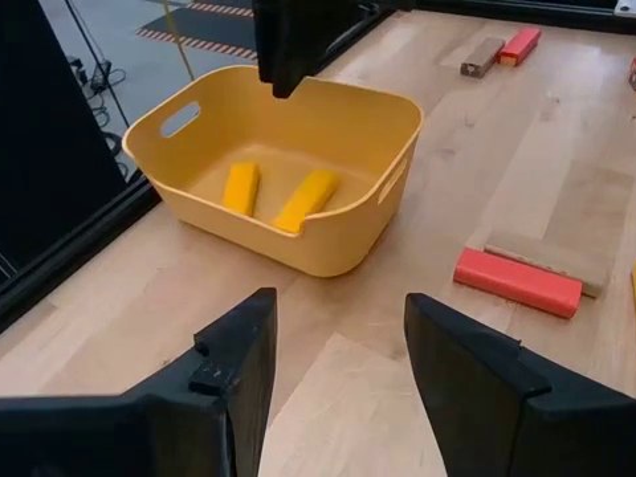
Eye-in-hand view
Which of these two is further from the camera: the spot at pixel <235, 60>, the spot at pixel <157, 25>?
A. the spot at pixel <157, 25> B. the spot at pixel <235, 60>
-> A
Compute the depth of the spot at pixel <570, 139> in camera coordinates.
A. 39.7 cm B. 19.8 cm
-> A
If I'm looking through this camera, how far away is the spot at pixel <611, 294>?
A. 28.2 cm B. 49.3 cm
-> A
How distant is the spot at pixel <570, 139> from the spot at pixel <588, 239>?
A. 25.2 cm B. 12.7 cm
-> B
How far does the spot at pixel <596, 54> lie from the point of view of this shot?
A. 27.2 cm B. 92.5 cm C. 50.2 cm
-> C
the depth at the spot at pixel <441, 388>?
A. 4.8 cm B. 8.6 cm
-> B
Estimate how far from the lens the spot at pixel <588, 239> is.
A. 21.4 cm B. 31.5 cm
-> B
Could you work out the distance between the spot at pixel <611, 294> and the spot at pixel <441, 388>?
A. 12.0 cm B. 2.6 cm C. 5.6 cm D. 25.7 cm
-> D
